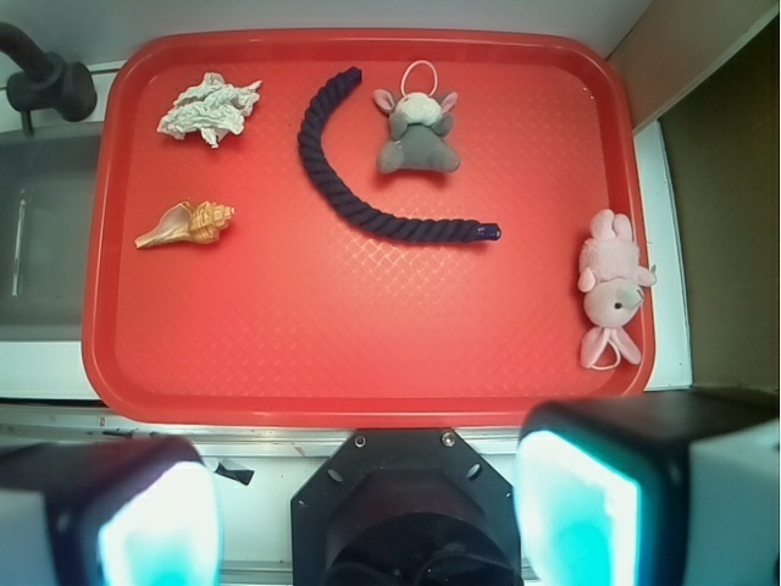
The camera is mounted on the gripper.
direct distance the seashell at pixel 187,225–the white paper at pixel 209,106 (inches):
3.6
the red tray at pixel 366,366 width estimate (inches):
16.1
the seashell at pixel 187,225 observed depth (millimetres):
273
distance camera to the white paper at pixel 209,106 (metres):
0.287
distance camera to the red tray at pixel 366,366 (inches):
11.4
